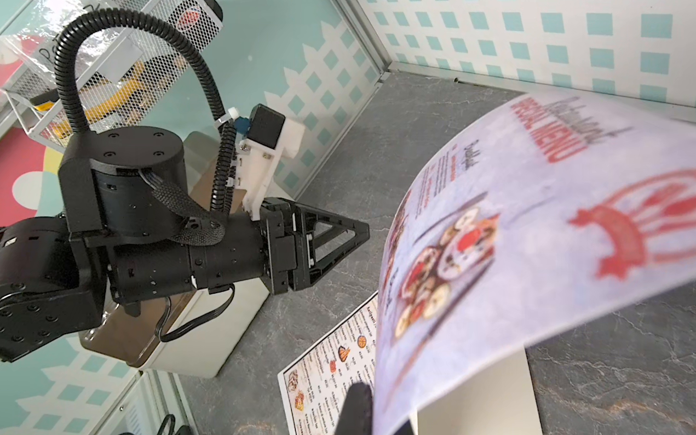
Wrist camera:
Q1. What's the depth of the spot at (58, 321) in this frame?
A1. It's about 264 mm away.

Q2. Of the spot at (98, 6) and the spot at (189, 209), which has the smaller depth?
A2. It looks like the spot at (189, 209) is nearer.

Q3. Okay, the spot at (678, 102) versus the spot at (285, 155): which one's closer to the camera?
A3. The spot at (285, 155) sits closer.

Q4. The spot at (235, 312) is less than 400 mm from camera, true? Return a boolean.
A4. False

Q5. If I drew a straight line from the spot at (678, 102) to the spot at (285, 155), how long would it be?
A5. About 497 mm.

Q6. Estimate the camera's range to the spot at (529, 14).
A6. Maybe 488 mm.

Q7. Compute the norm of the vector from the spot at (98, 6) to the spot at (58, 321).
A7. Just about 406 mm.

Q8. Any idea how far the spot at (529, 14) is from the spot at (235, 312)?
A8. Estimated: 612 mm.

